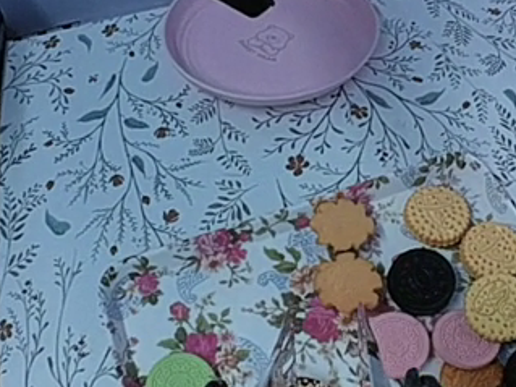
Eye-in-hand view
Query: Which side of the image has the tan flower-shaped cookie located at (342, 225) in it, right or left?
1. left 2. right
Result: 2. right
Query: Would someone who claims the tan flower-shaped cookie lies right of the image centre be mistaken?
1. yes 2. no
Result: 2. no
